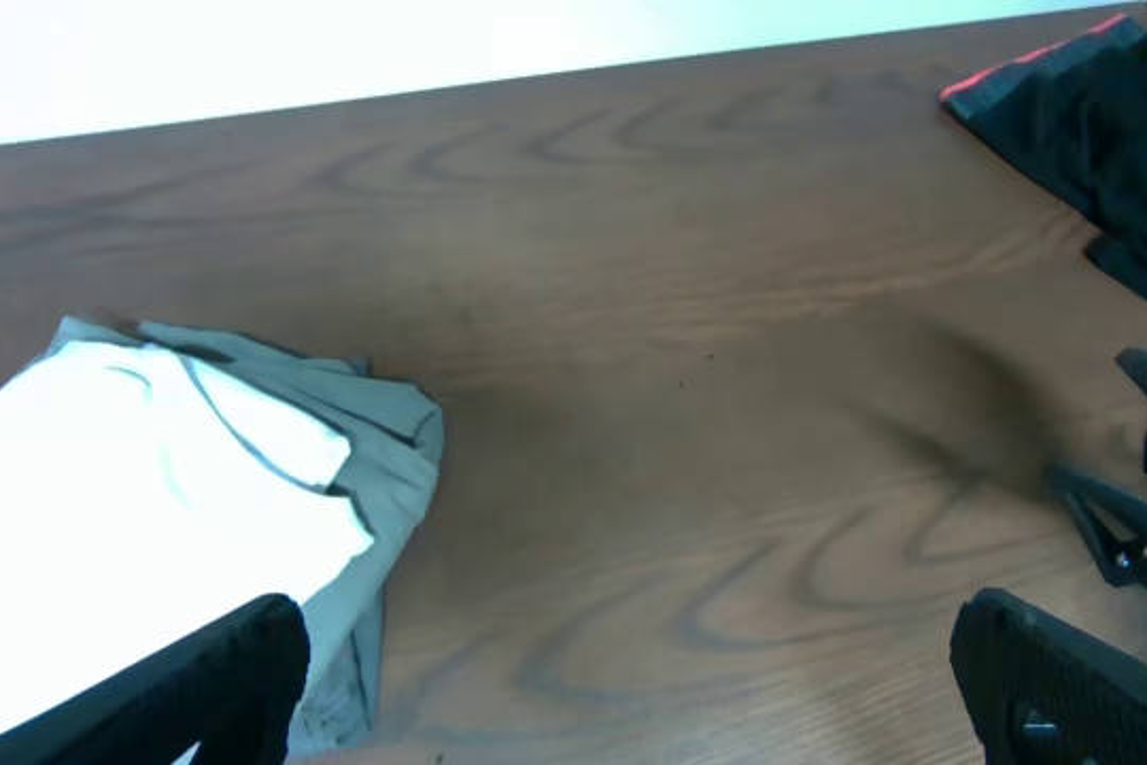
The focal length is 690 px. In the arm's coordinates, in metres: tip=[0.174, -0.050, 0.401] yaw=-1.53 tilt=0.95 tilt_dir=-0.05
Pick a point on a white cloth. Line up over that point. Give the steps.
White cloth: pixel (130, 523)
Spot straight below the gripper: (549, 721)
Error right in the image ≈ -0.240 m
Error up in the image ≈ 0.092 m
Image right, in the arm's axes = (cos(yaw), sin(yaw)) = (cos(-1.53), sin(-1.53)) = (0.041, -0.999)
Image up, in the arm's axes = (-sin(yaw), cos(yaw)) = (0.999, 0.041)
Move = error right × image right + error up × image up = -0.240 × (0.041, -0.999) + 0.092 × (0.999, 0.041) = (0.082, 0.244) m
Target = tip + move = (0.174, -0.050) + (0.082, 0.244) = (0.256, 0.194) m
Length of the move = √(0.082² + 0.244²) = 0.257 m
Lined up already (within 0.02 m)? 0.257 ≥ 0.02, so no
